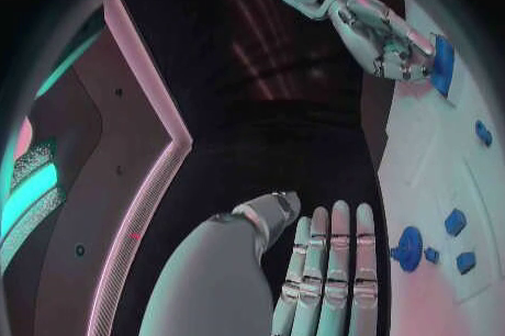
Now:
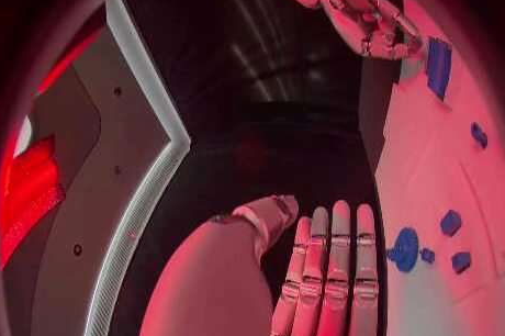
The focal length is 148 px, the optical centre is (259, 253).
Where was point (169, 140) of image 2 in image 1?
[170, 139]
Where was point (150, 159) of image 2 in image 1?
[152, 159]
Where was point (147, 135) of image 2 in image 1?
[148, 135]
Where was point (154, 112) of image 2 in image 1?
[155, 112]
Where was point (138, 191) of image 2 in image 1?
[140, 191]
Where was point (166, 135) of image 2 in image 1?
[167, 135]
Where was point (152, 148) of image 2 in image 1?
[153, 148]
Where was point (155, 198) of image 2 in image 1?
[156, 198]
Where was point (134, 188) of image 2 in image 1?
[136, 188]
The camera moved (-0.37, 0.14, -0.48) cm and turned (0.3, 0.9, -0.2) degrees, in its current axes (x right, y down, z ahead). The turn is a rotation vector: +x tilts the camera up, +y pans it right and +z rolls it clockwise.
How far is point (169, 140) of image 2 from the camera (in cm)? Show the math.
In image 1: (170, 139)
Lens distortion: too large to triangulate
Depth ≈ 140.1 cm
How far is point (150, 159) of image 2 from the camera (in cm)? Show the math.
In image 1: (152, 159)
Lens distortion: too large to triangulate
Depth ≈ 127.8 cm
